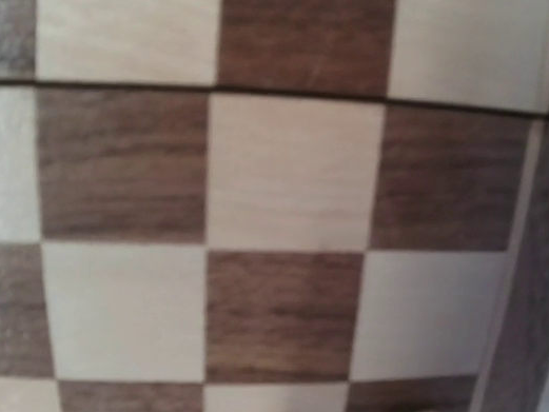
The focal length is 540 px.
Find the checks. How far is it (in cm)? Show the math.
Pixel: (291, 169)
Opposite edges: (208, 172), (376, 177)
Size in pixels = sqrt((376 - 208)^2 + (177 - 172)^2) = 168 px
Real size: about 3.1 cm
Depth = focal length * real size / size in pixels = 540 * 3.1 / 168 = 10.0 cm
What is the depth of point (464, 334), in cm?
11.3
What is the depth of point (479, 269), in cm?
10.8
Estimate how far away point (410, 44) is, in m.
0.092
